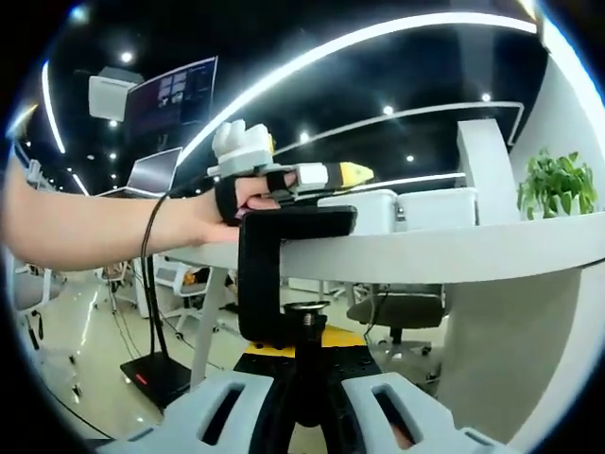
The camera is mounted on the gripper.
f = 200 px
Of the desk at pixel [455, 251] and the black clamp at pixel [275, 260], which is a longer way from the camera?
The black clamp is farther.
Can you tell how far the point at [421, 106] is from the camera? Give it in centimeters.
About 242.0 cm from the camera.
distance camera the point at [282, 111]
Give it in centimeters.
About 292.9 cm from the camera.
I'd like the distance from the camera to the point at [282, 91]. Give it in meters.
It's about 2.471 m away.
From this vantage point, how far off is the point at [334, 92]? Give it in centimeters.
About 246.2 cm.
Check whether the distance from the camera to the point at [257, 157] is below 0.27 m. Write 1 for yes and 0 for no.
1
